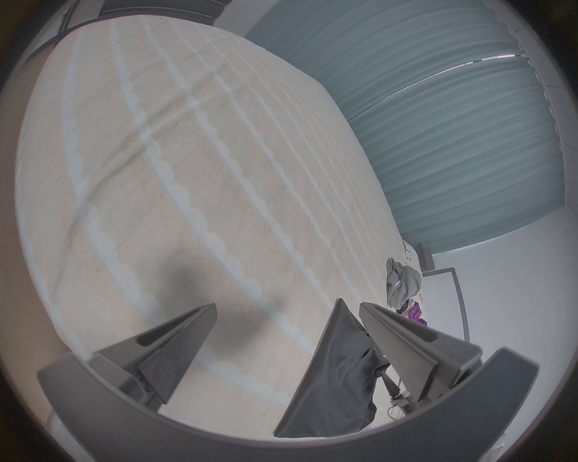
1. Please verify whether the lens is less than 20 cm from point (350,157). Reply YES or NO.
NO
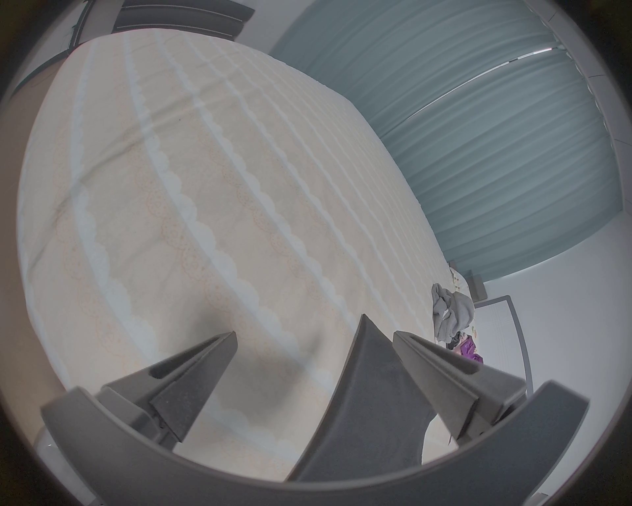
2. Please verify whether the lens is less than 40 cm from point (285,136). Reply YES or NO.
YES
